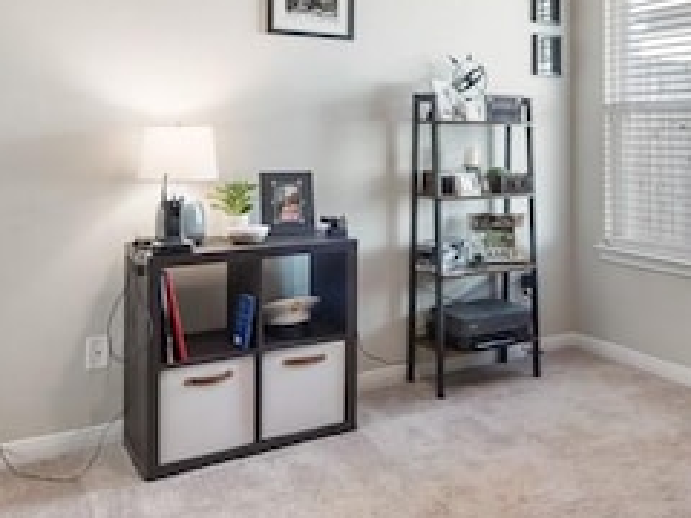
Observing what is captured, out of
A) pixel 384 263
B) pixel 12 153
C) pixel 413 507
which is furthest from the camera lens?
pixel 384 263

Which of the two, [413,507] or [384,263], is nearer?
[413,507]

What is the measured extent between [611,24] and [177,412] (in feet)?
9.05

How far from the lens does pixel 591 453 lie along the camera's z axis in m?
2.95

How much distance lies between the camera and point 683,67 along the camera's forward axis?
11.6ft

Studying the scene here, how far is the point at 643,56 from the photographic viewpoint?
3.77 m

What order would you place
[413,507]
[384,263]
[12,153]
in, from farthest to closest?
[384,263] > [12,153] > [413,507]

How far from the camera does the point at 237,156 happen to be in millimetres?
3515

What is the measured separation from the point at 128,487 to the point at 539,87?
268 centimetres

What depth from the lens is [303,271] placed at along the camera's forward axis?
3.60m

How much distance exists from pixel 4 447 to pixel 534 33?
2.97 metres

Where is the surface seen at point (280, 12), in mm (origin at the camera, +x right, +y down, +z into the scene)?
(-261, -1068, 3496)

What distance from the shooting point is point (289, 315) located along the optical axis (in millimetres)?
3319

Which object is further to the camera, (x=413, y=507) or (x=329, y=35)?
(x=329, y=35)

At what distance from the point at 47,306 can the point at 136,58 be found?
99 cm

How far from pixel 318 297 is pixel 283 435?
0.56m

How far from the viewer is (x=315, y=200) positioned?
12.0 feet

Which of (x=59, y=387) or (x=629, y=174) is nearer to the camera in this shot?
(x=59, y=387)

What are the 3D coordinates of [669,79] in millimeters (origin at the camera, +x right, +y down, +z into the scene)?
(1569, -870, 3619)

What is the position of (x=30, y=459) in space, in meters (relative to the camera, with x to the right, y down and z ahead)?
(-1.09, 0.70, 3.26)

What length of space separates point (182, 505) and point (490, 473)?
102 cm

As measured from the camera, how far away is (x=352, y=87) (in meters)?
3.69

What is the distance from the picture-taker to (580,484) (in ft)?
8.86
